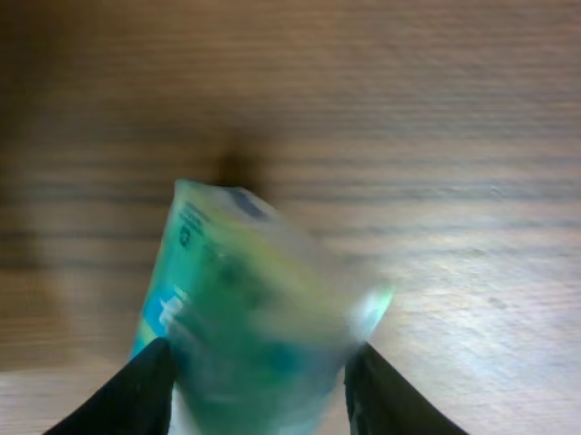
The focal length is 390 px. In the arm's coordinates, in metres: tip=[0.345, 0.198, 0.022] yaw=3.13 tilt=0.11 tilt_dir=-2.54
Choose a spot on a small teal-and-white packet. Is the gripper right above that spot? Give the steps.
Small teal-and-white packet: at (257, 317)
Where the gripper would land: (253, 360)
Error right in the picture: about 0.000 m
Error up in the picture: about 0.016 m
Picture right, in the arm's axes = (cos(yaw), sin(yaw)) = (cos(3.13), sin(3.13)) = (-1.000, 0.012)
Picture up, in the arm's axes = (-sin(yaw), cos(yaw)) = (-0.012, -1.000)
Move = error right * picture right + error up * picture up = 0.000 * (-1.000, 0.012) + 0.016 * (-0.012, -1.000) = (0.000, -0.016) m
New position = tip + move = (0.345, 0.198) + (0.000, -0.016) = (0.345, 0.182) m
Length of the move = sqrt(0.000^2 + (-0.016)^2) = 0.016 m
Lined up (within 0.02 m)? 0.016 < 0.02, so yes
